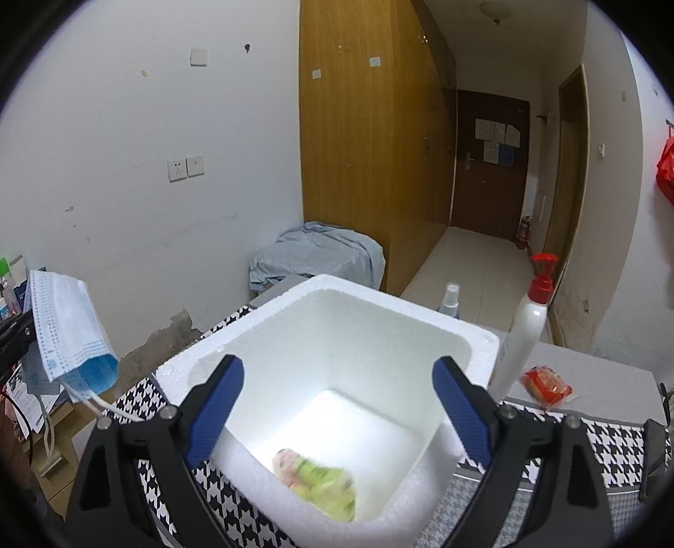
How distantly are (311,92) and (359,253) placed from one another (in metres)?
0.99

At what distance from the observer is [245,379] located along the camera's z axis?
184 millimetres

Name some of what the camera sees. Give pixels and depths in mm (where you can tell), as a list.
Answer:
- green-and-pink packet (316, 485)
- white pump bottle (527, 329): 221 mm
- red snack pack (546, 386): 253 mm
- small spray bottle (451, 297): 293 mm
- table (607, 443)
- dark brown door (489, 160): 2746 mm

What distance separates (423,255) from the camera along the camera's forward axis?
228.1 centimetres

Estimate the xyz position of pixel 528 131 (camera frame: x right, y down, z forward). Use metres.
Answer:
(2.509, -2.035, 2.217)

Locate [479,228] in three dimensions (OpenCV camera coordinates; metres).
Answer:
(2.051, -0.844, 3.260)

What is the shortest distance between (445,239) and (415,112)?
1969mm

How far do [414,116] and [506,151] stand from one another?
2301 mm

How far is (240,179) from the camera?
111.0 centimetres

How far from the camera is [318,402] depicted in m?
0.28

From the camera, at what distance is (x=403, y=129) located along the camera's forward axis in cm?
118.9

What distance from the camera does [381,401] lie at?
24.8 centimetres

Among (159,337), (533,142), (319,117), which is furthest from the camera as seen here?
(533,142)

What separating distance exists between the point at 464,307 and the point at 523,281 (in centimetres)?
96.6

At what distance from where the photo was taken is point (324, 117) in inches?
48.04

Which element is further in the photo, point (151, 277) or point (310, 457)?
point (151, 277)

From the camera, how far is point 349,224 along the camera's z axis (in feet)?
4.84
